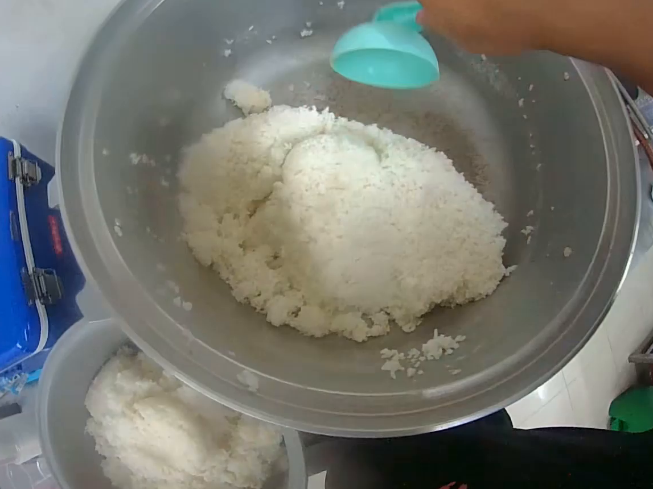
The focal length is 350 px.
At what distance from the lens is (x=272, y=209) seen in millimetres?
337

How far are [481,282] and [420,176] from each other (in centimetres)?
12.7

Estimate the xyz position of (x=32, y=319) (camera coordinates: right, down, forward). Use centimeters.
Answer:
(-33.2, 8.5, 28.7)

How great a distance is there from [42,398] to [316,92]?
1.820 ft

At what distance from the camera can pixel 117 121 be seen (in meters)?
0.263

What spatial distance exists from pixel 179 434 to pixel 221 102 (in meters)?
0.416

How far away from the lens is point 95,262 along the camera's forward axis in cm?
19.8

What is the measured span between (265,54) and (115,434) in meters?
0.532

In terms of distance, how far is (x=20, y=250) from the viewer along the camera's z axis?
0.300 m

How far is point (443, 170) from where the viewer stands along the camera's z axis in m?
0.328

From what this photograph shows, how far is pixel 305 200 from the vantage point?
32.7 cm

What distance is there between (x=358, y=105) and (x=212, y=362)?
1.229 feet

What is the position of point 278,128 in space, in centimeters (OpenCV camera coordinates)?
(-4.8, -12.0, 34.3)

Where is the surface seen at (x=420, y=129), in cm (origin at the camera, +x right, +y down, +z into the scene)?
(12.7, -15.4, 44.1)

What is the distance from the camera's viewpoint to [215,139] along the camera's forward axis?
1.149 ft

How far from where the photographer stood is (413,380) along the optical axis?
0.683 feet

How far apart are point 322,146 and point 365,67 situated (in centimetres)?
8.5

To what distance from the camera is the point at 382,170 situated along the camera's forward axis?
1.050ft
